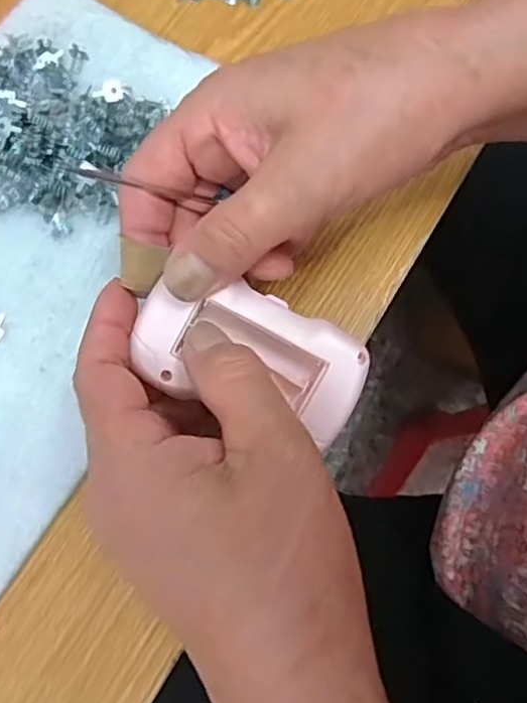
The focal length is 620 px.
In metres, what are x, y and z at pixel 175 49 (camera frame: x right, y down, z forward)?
(-0.048, -0.163, 0.318)

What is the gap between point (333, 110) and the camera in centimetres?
18.9

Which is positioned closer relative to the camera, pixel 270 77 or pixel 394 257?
pixel 270 77

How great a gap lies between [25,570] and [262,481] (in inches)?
5.21

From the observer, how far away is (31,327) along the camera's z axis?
0.901ft

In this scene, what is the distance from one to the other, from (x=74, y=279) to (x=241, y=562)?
16.3cm

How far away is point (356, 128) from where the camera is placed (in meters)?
0.190

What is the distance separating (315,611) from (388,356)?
0.909m

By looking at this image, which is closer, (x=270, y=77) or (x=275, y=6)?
(x=270, y=77)

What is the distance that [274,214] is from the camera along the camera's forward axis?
0.196m

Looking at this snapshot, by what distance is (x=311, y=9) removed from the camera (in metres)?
0.345

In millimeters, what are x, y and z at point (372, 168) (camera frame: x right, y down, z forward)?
(33, -58, 196)

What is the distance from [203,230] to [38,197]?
0.405 feet

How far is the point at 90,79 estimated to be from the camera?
315mm

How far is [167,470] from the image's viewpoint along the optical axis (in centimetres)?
18.4

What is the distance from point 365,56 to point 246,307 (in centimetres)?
9.2

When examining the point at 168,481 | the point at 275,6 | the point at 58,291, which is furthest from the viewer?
the point at 275,6

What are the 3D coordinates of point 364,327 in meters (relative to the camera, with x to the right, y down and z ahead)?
(0.045, -0.012, 0.295)

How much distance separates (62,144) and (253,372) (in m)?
0.161

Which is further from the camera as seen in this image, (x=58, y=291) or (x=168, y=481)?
(x=58, y=291)

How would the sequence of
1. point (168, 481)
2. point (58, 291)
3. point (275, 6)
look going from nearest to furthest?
1. point (168, 481)
2. point (58, 291)
3. point (275, 6)

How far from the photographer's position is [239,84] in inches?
7.86

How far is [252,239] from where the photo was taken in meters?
0.200
